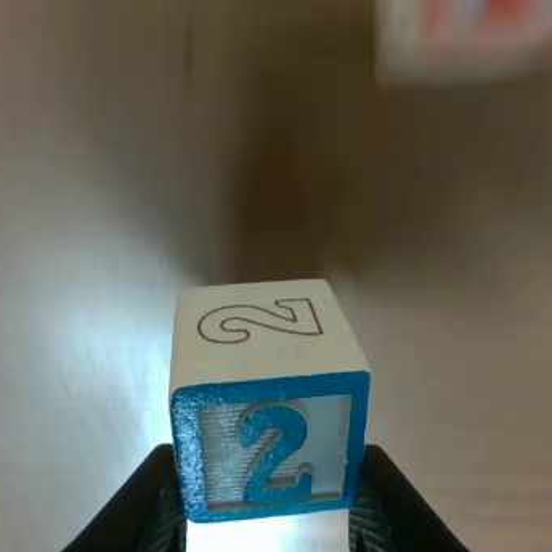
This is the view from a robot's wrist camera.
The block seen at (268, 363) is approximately 2.9cm in width.
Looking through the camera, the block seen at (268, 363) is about 7.8cm away.
